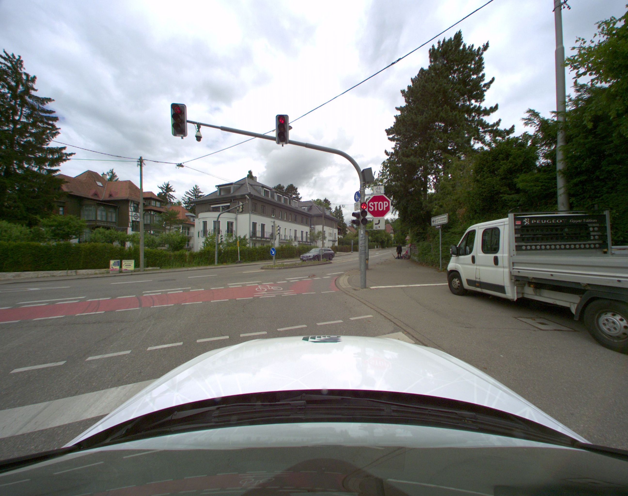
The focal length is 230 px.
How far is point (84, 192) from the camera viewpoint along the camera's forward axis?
40689mm

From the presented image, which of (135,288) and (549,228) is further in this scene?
(135,288)

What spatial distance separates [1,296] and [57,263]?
13714 millimetres

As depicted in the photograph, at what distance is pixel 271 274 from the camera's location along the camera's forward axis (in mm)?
13526

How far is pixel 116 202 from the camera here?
42.1m

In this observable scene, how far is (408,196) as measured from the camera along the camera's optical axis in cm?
1908

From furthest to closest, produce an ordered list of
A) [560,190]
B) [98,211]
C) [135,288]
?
[98,211] > [135,288] > [560,190]

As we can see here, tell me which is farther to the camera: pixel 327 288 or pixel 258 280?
pixel 258 280

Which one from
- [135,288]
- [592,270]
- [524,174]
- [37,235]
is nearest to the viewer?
[592,270]

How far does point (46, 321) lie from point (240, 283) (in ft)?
18.4

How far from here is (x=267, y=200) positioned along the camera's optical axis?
128 feet

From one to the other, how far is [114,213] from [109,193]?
3.86 metres

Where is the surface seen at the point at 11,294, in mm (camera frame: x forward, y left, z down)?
(9005, 11771, 1824)

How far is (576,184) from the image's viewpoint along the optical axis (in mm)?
6602

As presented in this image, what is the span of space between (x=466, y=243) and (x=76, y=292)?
46.0 feet

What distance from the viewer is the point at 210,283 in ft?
34.3

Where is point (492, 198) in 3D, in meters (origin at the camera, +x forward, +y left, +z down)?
(9.49, -7.02, -1.91)

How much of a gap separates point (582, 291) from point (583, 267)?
14.8 inches

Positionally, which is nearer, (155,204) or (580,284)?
(580,284)

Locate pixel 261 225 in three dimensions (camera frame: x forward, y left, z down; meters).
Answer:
(38.25, 9.28, -3.32)

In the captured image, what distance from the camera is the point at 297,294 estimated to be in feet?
25.4

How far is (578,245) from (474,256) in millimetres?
1916

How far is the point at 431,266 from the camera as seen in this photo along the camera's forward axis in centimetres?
1567
